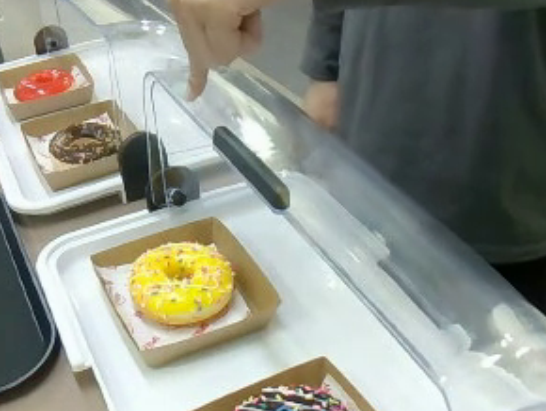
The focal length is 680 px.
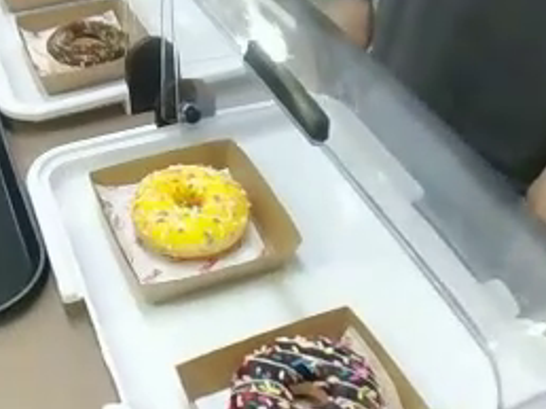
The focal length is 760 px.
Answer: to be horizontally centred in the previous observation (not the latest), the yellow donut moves right.
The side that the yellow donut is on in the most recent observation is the left.
